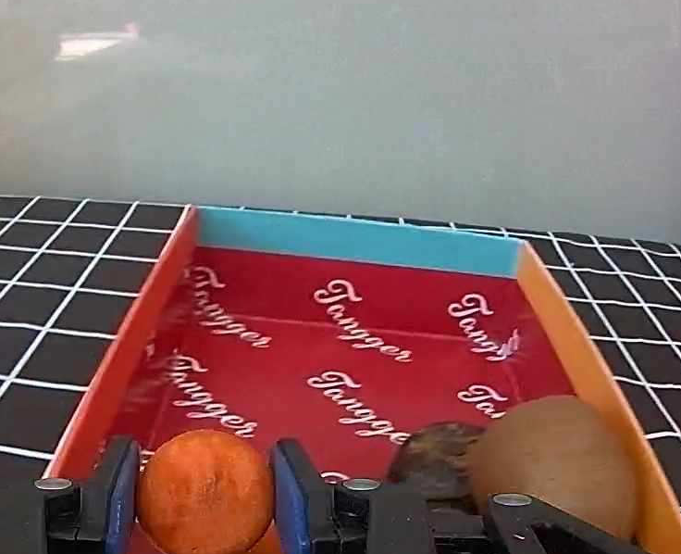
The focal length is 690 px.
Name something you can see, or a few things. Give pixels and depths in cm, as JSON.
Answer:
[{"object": "small orange fruit", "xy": [204, 508], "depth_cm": 11.7}, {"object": "darker fruit", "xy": [434, 457], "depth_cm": 22.9}, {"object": "brown kiwi", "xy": [559, 473], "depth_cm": 17.9}, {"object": "open red box", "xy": [355, 353], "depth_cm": 33.0}]

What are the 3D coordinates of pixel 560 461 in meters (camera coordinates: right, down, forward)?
(0.063, 0.050, 0.182)

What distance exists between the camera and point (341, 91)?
0.514 meters

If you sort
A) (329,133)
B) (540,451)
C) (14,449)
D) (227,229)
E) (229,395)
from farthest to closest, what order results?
(329,133) > (227,229) > (229,395) > (14,449) > (540,451)

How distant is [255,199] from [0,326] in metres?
0.266

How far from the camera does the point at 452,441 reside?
23.5 centimetres

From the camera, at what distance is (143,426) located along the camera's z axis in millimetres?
243

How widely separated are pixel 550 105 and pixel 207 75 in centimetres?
26.8

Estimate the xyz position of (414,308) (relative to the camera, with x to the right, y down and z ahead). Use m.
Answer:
(0.037, 0.015, 0.348)

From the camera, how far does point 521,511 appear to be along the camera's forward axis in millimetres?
97

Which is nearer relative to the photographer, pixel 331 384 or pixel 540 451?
pixel 540 451

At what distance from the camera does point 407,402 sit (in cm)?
29.8

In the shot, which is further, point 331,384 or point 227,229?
point 227,229

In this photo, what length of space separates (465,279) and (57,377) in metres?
0.200

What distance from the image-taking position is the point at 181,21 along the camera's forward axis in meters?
0.488

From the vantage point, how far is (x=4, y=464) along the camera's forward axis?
0.228 metres

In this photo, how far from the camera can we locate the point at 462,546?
95 millimetres

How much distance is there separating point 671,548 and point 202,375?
20.6 cm
